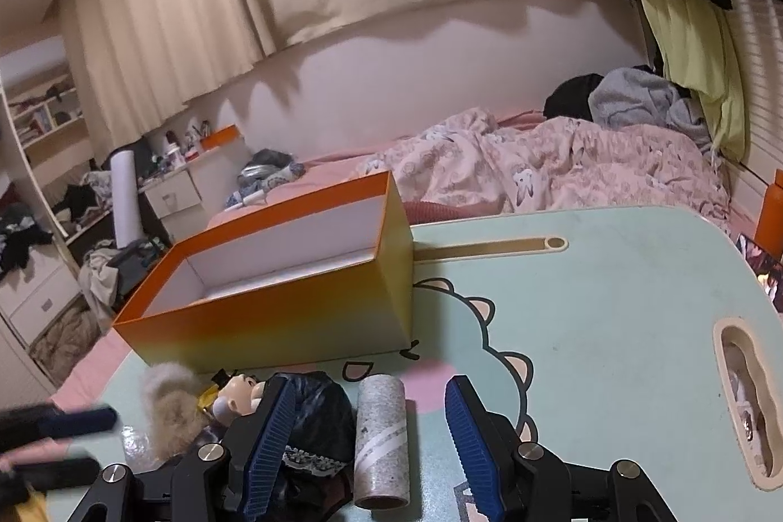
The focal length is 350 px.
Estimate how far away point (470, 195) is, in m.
0.558
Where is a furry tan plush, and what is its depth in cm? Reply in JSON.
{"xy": [170, 411], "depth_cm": 18.2}
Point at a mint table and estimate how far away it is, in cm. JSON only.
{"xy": [594, 340], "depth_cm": 16.8}
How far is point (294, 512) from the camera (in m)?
0.129
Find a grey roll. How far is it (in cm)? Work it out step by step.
Position in the image: (382, 441)
Edges: (355, 442), (408, 442)
Apparent span = 408 - 355 = 53 px
Physical span ~ 2.3 cm
Depth = focal length * physical span / apparent span = 350 * 2.3 / 53 = 15.2 cm
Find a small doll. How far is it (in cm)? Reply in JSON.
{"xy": [237, 394], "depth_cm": 18.3}
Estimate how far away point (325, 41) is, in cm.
108.8
